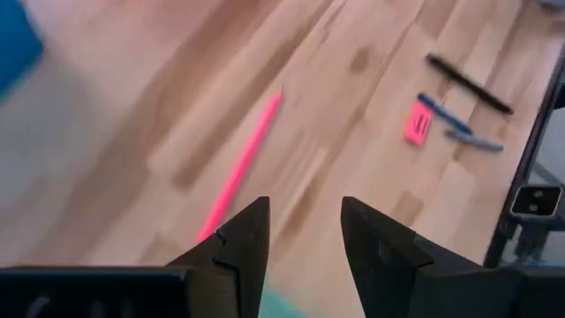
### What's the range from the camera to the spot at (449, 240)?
Close to 12.8 in.

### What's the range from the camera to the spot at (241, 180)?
Close to 10.5 in.

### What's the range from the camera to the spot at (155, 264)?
Close to 9.2 in.

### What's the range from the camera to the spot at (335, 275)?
Close to 11.0 in.

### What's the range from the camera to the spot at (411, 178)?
Close to 12.7 in.

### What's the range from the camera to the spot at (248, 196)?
Close to 10.5 in.

